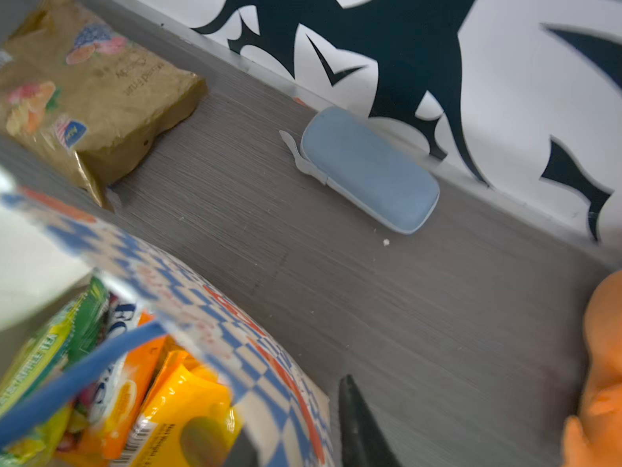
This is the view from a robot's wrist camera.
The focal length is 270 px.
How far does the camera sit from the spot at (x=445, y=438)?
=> 0.280 m
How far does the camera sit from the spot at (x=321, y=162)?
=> 0.320 m
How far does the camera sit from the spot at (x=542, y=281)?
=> 0.314 m
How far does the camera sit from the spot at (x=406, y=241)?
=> 0.329 m
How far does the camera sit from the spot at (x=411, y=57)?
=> 0.284 m
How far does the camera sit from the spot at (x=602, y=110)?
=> 0.230 m
